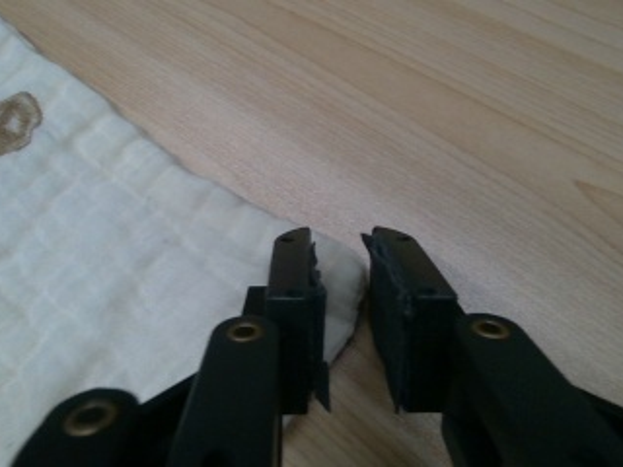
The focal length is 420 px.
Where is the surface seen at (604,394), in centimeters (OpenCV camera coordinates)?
(7.2, 4.0, 10.5)

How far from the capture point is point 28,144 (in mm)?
136

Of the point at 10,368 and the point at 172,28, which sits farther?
the point at 172,28

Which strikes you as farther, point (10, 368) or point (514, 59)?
point (514, 59)

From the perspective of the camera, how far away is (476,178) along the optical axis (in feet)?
0.424

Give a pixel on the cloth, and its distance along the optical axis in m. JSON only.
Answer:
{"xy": [88, 283], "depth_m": 0.117}

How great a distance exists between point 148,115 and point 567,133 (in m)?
0.136

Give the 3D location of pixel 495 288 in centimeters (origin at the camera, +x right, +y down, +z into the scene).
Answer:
(5.0, 1.5, 11.6)

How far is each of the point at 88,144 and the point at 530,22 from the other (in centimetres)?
16.0

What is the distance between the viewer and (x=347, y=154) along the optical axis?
13.3 cm

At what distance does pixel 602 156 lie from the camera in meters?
0.132

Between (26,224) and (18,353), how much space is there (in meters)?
0.038

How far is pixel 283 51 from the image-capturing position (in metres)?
0.150

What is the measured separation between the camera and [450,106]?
0.458 feet

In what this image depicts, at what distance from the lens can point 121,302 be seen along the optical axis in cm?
11.5

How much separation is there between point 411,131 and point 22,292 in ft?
0.411

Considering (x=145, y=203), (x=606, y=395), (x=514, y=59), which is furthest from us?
(x=514, y=59)

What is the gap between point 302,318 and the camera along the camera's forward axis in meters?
0.073
